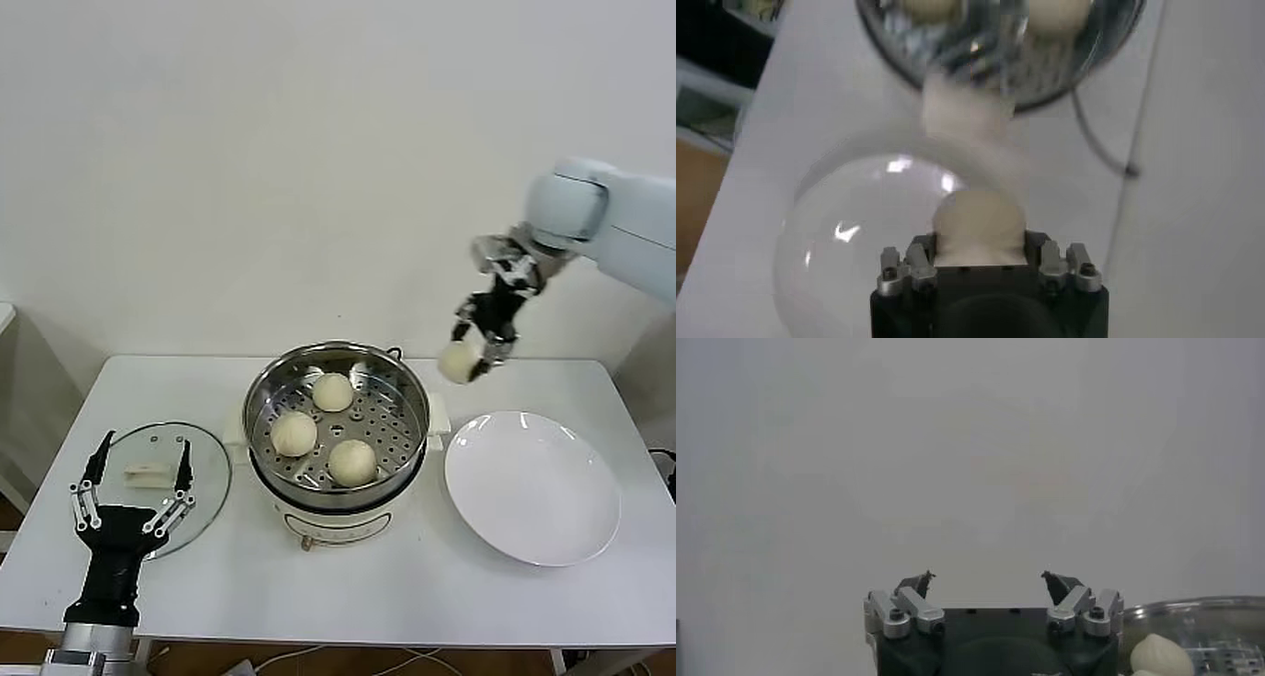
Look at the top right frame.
What's the length of the vector from the steamer at pixel (998, 46) to the bun at pixel (979, 226)? Use a full sentence. Answer: The actual distance between the steamer at pixel (998, 46) and the bun at pixel (979, 226) is close to 225 millimetres.
What's the length of the vector from the spot at pixel (728, 171) to the plate at pixel (852, 248)? Use a full sentence. Answer: The actual distance between the spot at pixel (728, 171) and the plate at pixel (852, 248) is close to 205 millimetres.
What's the length of the vector from the spot at pixel (1181, 108) to the spot at pixel (845, 132)? Use a full sentence. Answer: The actual distance between the spot at pixel (1181, 108) and the spot at pixel (845, 132) is close to 580 millimetres.
What's the length of the vector from the spot at pixel (757, 191) to the spot at pixel (1148, 19)? Use a full sentence. Answer: The actual distance between the spot at pixel (757, 191) and the spot at pixel (1148, 19) is close to 709 millimetres.
What's the length of the vector from the spot at pixel (950, 186) to the spot at pixel (1173, 68)? Use a full sentence. Answer: The actual distance between the spot at pixel (950, 186) and the spot at pixel (1173, 68) is close to 461 millimetres.
camera to the spot at pixel (1148, 19) distance pls
Use a full sentence. Answer: The z-distance from the camera to the spot at pixel (1148, 19) is 547 millimetres.
In this picture, how far from the camera is the bun at pixel (979, 226)? Use a full sentence. Answer: From the lens, the bun at pixel (979, 226) is about 217 millimetres away.
Can you tell how far the spot at pixel (757, 191) is from the camera? Use a full sentence. Answer: The spot at pixel (757, 191) appears at a camera distance of 429 millimetres.
